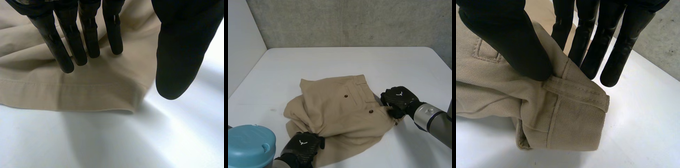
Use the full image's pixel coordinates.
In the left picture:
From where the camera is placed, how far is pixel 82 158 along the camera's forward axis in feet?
0.433

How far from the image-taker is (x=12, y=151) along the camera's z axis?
138 millimetres

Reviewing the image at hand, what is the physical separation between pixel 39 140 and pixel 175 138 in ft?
0.460

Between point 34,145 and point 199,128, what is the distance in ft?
0.559

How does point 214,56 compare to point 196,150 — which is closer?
point 196,150

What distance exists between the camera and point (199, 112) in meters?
0.148

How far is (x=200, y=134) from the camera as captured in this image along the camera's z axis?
13.7cm

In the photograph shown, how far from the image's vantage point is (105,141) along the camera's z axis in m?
0.138

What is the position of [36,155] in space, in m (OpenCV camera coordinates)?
(-0.075, 0.070, 0.135)

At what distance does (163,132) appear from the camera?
0.457ft

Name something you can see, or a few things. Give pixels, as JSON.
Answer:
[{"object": "hem", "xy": [70, 95]}]

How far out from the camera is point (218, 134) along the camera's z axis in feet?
0.446

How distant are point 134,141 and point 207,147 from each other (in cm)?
7.1

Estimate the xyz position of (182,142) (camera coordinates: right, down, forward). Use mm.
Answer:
(69, 56, 134)

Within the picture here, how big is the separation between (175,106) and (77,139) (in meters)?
0.112

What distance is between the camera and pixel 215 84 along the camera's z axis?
16.3 cm

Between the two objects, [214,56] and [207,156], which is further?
[214,56]
